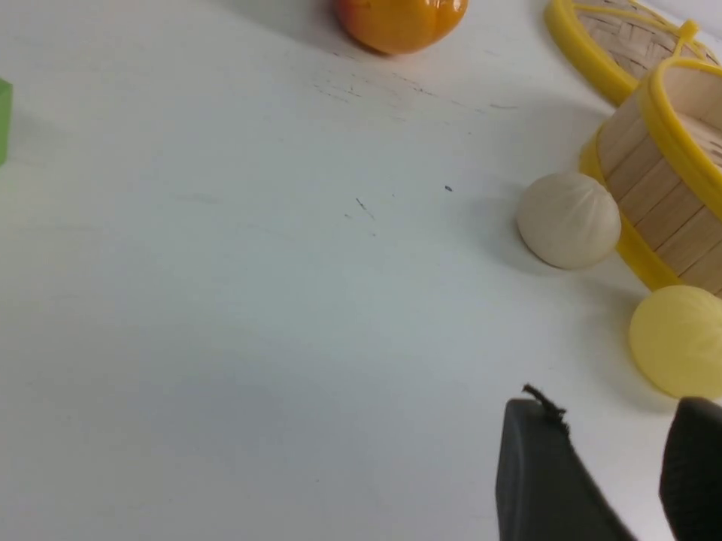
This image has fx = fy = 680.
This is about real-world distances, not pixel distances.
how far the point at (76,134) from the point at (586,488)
~23.5 centimetres
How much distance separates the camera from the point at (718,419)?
~10.5 centimetres
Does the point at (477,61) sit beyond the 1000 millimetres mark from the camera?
No
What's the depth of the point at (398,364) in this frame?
~25.6 centimetres
